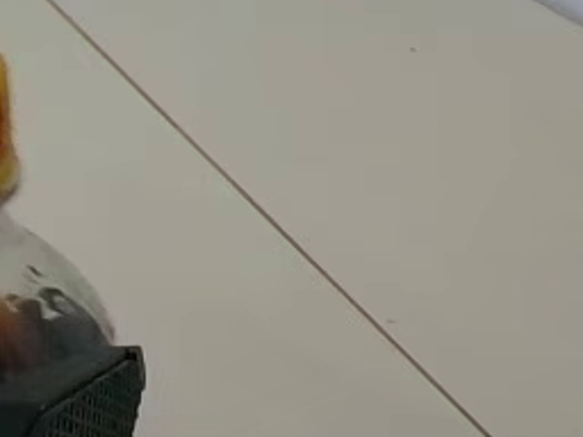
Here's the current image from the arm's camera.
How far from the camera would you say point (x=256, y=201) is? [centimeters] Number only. 44.0
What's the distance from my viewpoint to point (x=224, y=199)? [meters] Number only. 0.438
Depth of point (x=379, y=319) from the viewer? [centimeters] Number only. 37.2
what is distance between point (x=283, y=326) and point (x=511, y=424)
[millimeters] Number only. 98
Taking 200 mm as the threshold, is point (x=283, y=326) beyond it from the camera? Yes.
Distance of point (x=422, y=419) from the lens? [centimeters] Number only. 32.5
